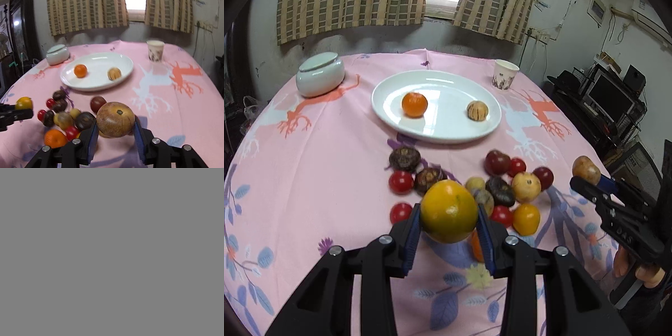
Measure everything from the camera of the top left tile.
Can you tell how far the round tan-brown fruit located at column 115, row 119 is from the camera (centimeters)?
Maybe 9.7 cm.
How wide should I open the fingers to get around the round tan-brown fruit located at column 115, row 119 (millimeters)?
I'd say 39 mm.
